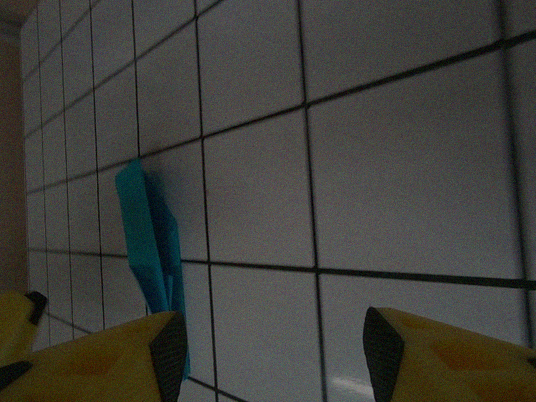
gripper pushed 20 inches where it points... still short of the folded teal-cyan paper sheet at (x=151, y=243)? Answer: No.
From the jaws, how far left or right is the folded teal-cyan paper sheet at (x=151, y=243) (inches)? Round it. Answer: 4 inches to the left.
